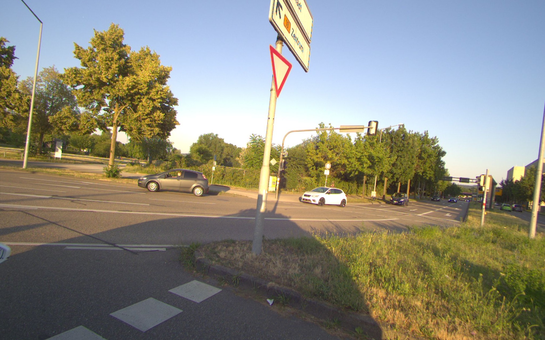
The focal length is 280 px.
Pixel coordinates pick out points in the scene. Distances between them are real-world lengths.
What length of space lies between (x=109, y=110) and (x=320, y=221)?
18.6 meters

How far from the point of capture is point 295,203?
2065 centimetres

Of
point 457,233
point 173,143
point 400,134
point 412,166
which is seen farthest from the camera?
point 173,143

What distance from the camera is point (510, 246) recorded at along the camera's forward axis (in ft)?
30.2

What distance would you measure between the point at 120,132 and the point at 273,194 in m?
13.8

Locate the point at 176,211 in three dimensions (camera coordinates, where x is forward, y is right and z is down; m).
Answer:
(9.82, -3.41, 1.15)

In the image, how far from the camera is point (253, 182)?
30433 mm

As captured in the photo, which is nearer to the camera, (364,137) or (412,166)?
(364,137)

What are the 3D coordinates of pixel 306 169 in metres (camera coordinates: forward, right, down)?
(37.42, 4.32, -1.12)

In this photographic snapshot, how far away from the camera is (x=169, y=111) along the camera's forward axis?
75.1 feet

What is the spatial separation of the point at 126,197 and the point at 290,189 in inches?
917

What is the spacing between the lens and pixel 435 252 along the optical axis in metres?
6.59

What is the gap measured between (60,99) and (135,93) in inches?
552

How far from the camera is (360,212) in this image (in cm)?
1884

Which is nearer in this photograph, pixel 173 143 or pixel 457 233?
pixel 457 233

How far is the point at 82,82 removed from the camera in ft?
60.9

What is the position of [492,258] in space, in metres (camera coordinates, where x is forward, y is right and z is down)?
(6.70, 5.24, 1.87)

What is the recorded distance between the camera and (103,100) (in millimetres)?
21485

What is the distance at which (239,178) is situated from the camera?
3048 cm

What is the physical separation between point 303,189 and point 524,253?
27.3 meters

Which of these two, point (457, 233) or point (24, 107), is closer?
point (457, 233)

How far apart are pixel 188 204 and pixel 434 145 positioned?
5669 cm

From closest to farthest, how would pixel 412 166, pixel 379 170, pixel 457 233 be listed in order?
pixel 457 233 → pixel 379 170 → pixel 412 166
